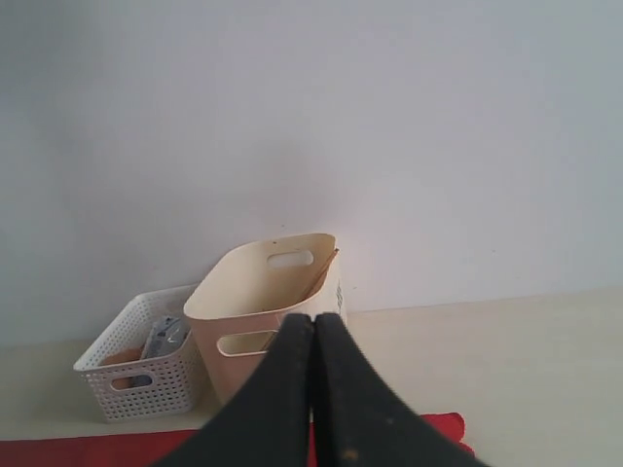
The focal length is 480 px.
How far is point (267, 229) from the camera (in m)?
0.757
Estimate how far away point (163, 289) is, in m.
0.836
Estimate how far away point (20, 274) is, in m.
0.882
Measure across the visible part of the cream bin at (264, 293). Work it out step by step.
Physical span ≈ 22.2 cm
Edge pixels: (198, 347), (338, 249)
Apparent span = √((338 − 198)² + (347 − 249)²) = 171 px
